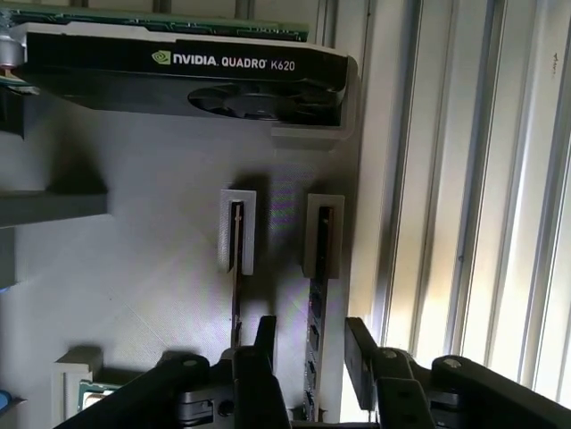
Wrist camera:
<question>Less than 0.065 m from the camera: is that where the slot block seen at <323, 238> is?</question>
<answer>No.</answer>
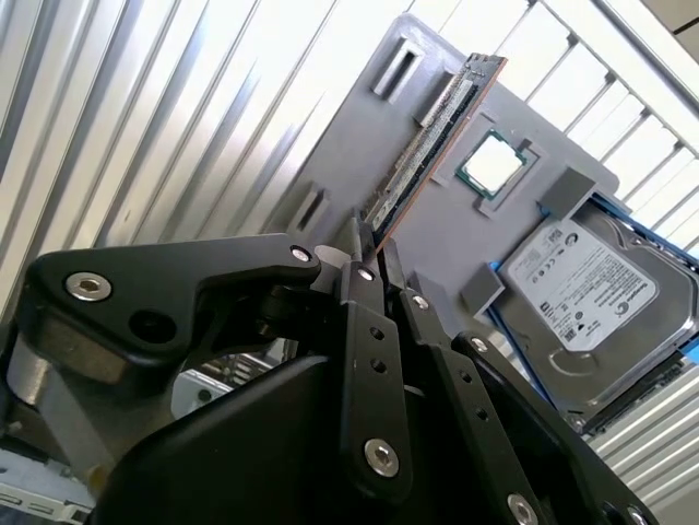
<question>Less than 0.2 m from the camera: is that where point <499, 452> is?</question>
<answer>Yes.</answer>
